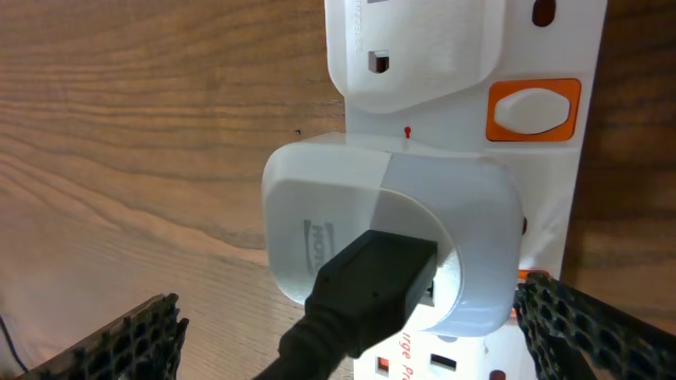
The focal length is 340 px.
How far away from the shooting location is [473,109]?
90 millimetres

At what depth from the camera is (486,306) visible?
0.247 ft

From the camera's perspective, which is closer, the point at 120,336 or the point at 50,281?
the point at 120,336

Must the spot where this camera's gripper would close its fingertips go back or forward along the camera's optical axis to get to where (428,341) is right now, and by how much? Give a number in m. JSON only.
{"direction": "forward", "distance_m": 0.027}

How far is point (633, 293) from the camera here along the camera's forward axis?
110 mm

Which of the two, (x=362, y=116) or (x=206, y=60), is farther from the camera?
(x=206, y=60)

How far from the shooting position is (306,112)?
0.146 meters

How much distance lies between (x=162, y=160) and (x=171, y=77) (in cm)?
5.1

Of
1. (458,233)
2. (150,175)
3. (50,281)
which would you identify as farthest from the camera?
(50,281)

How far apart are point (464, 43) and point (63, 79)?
10.18 inches

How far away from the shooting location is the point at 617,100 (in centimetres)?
9.7

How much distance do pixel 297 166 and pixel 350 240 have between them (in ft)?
0.075

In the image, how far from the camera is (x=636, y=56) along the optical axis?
9.3 centimetres

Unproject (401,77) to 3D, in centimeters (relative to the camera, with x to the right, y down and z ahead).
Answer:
(1.9, -3.1, 9.5)

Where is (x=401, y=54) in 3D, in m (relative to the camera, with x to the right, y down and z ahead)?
(0.018, -0.037, 0.093)

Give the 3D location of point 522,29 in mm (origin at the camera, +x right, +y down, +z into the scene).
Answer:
(45, -38, 82)

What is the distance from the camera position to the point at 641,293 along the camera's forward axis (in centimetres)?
10.9

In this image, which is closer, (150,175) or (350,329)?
(350,329)

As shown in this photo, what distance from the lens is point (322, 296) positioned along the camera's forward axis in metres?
0.054

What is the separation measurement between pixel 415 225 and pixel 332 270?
0.073ft

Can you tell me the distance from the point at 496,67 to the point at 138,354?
0.367 ft

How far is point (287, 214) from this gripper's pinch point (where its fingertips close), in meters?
0.031

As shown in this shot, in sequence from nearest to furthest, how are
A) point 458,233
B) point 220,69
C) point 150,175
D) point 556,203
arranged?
1. point 458,233
2. point 556,203
3. point 220,69
4. point 150,175

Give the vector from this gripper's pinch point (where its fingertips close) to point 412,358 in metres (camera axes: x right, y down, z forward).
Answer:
(0.029, 0.029, 0.033)

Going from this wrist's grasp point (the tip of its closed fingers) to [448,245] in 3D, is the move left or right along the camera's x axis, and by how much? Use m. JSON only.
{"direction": "right", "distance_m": 0.024}

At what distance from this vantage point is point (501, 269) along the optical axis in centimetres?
7.2
